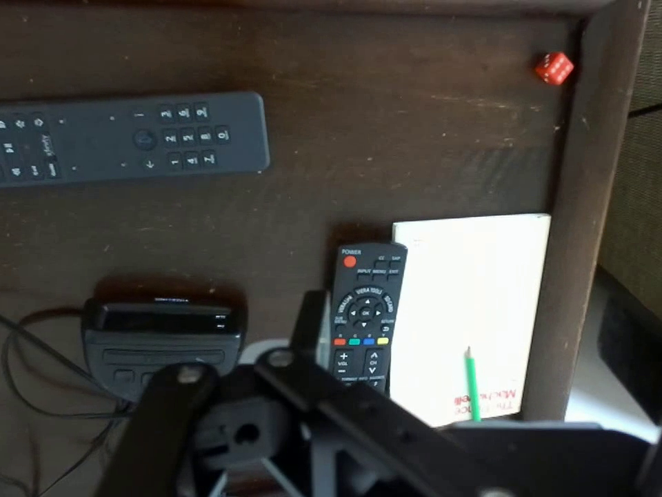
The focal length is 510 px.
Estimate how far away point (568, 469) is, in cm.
8.5
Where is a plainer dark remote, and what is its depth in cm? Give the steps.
Location: (103, 141)
Endpoints: (93, 100), (98, 180)
Size in pixels = √((98 − 93)² + (180 − 100)²) = 80 px
True size ≈ 4.3 cm
Depth = focal length × true size / size in pixels = 510 × 4.3 / 80 = 27.4 cm
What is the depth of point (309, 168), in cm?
33.3
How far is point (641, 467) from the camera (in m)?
0.08
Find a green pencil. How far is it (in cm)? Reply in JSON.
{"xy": [472, 387], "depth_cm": 42.4}
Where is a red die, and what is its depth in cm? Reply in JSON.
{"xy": [554, 67], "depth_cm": 33.2}
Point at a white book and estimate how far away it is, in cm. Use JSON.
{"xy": [475, 290], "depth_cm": 39.6}
